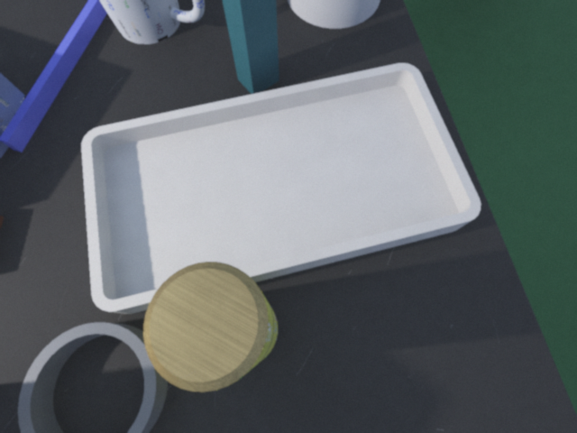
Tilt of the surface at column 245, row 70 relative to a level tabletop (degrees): 90 deg
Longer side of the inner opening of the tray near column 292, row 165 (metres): 0.287 m
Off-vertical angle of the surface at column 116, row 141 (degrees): 2 deg
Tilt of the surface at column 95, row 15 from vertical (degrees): 0 deg
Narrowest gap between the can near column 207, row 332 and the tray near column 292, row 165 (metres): 0.007 m
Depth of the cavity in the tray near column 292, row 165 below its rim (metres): 0.021 m
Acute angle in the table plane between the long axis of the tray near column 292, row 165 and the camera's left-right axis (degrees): 14 deg
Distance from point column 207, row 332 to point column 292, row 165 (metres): 0.193 m
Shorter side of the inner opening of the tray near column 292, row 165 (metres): 0.141 m
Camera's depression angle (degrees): 71 deg
